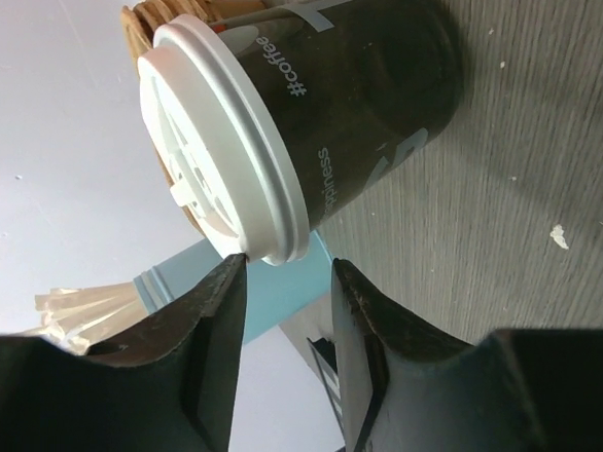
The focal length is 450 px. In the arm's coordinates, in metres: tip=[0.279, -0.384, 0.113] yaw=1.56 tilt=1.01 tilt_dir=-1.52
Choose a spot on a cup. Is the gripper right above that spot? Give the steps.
Cup: at (299, 92)
Going straight down, the gripper lands at: (483, 154)
Offset right in the picture ≈ -0.019 m
Offset up in the picture ≈ 0.050 m
Picture right, in the arm's axes = (cos(yaw), sin(yaw)) = (cos(1.56), sin(1.56)) = (0.011, 1.000)
Picture up, in the arm's axes = (-sin(yaw), cos(yaw)) = (-1.000, 0.011)
Move = offset right * picture right + offset up * picture up = -0.019 * (0.011, 1.000) + 0.050 * (-1.000, 0.011) = (-0.050, -0.018) m
Goal = tip + move = (0.279, -0.384) + (-0.050, -0.018) = (0.229, -0.402) m
Length of the move = sqrt((-0.050)^2 + (-0.018)^2) = 0.053 m
Lined up (within 0.02 m)? 0.053 >= 0.02, so no
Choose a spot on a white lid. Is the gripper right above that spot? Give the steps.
White lid: at (214, 134)
Going straight down, the gripper lands at: (483, 154)
Offset right in the picture ≈ -0.018 m
Offset up in the picture ≈ 0.049 m
Picture right, in the arm's axes = (cos(yaw), sin(yaw)) = (cos(1.56), sin(1.56)) = (0.011, 1.000)
Picture up, in the arm's axes = (-sin(yaw), cos(yaw)) = (-1.000, 0.011)
Move = offset right * picture right + offset up * picture up = -0.018 * (0.011, 1.000) + 0.049 * (-1.000, 0.011) = (-0.049, -0.017) m
Goal = tip + move = (0.279, -0.384) + (-0.049, -0.017) = (0.230, -0.401) m
Length of the move = sqrt((-0.049)^2 + (-0.017)^2) = 0.052 m
Lined up (within 0.02 m)? 0.052 >= 0.02, so no
